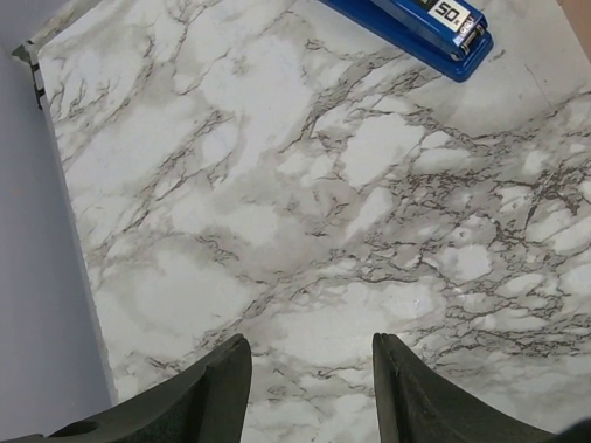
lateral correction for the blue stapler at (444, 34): Right
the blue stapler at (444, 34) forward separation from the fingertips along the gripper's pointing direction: 19.3 centimeters
